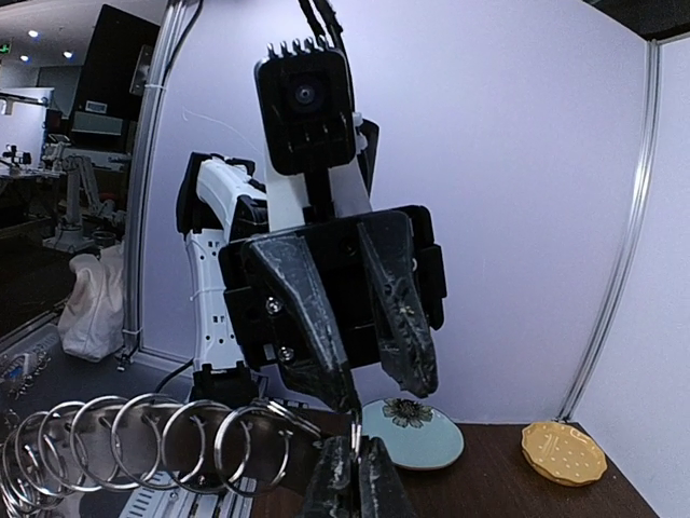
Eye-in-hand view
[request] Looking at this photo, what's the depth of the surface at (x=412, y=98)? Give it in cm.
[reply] 59.3 centimeters.
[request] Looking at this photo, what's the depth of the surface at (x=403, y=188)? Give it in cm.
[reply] 62.9 centimeters.
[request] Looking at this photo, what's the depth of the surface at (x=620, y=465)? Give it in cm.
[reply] 52.7 centimeters.
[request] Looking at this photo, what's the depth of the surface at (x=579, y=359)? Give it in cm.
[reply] 73.7 centimeters.
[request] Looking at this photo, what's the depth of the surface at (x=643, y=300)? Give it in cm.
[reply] 60.5 centimeters.
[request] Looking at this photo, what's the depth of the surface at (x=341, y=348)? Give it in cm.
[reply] 9.2 centimeters.
